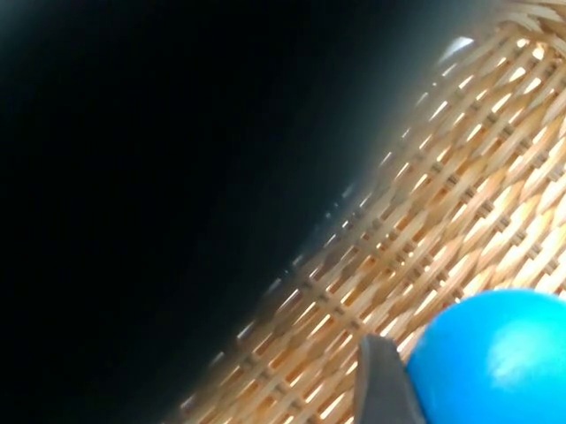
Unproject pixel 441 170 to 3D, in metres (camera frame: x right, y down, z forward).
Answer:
(0.082, -0.029, 0.277)

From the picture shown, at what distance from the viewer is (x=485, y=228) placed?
0.269 m

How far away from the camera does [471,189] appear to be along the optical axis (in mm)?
274

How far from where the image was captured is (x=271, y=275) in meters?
0.270

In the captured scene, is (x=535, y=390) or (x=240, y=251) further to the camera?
(x=240, y=251)

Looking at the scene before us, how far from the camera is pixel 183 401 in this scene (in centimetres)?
25.9

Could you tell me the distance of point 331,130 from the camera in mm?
282

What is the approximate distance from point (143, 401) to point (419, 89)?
21.1 cm

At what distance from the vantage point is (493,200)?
271 mm

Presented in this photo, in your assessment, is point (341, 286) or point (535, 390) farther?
point (341, 286)

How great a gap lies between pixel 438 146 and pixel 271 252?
10.2 centimetres

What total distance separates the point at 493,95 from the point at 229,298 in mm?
173

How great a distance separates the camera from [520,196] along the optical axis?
27.0cm

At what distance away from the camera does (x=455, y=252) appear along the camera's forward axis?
266mm

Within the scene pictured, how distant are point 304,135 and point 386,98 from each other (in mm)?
48

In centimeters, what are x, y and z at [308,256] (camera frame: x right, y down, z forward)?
(1.3, 1.5, 27.1)
